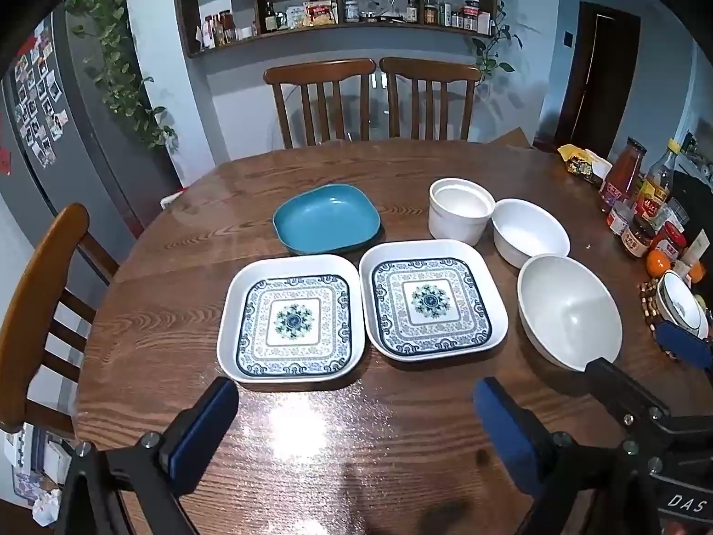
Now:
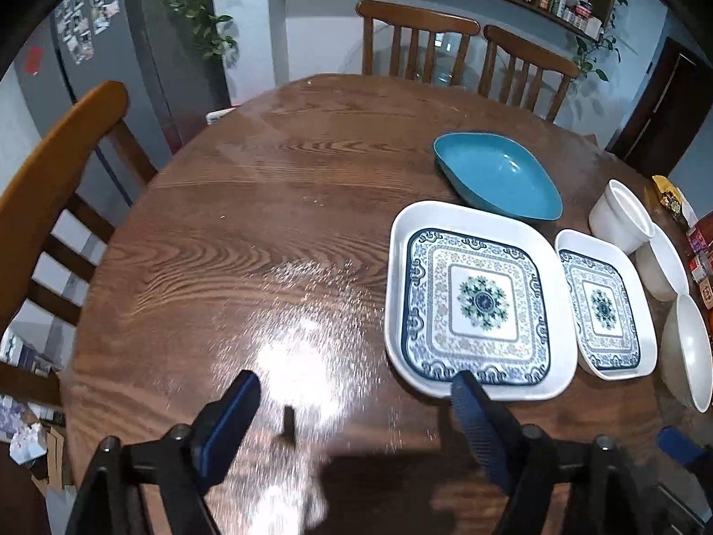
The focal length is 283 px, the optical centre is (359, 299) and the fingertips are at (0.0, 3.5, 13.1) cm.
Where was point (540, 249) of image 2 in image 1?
[347, 270]
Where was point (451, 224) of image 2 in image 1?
[276, 272]
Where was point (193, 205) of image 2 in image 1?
[147, 288]
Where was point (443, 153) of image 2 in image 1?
[281, 218]
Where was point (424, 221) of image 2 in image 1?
[256, 276]
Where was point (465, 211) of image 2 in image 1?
[285, 261]
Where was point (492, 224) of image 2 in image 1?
[305, 264]
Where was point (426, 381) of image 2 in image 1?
[249, 377]
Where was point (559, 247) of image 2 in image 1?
[375, 262]
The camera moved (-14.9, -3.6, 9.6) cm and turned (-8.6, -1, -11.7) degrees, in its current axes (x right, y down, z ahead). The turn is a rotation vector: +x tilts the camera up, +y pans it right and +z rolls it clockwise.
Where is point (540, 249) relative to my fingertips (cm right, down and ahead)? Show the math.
Match in image 1: (347, 270)
Lens distortion: too large to triangulate
Estimated depth: about 20.2 cm
Right of the camera: about 15.3 cm
Down from the camera: about -4.3 cm
From the fingertips = (right, down, depth) - fingertips = (15.3, -4.3, 20.2) - (0.0, 3.5, 13.1) = (15.3, -7.8, 7.1) cm
Between the fingers? no
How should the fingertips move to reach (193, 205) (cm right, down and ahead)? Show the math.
Match in image 1: (147, 288)
Lens distortion: too large to triangulate
Estimated depth: about 21.9 cm
Right of the camera: about -15.5 cm
Down from the camera: about -8.8 cm
From the fingertips = (right, down, depth) - fingertips = (-15.5, -8.8, 21.9) - (0.0, 3.5, 13.1) = (-15.5, -12.3, 8.8) cm
Between the fingers? no
